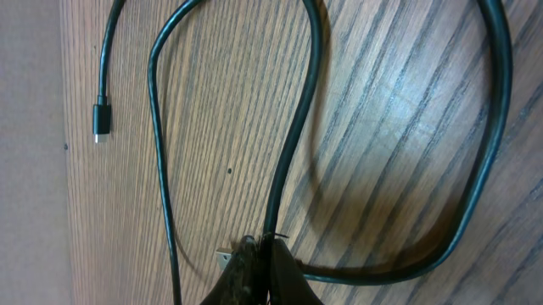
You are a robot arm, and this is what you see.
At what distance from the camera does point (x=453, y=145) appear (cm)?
9.1 cm
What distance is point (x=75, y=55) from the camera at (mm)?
232 mm
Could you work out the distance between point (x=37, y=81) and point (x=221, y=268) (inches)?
9.3 in
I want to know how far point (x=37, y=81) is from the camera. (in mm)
244 mm
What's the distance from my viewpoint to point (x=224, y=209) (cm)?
16.2 cm
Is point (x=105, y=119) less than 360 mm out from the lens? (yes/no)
Yes
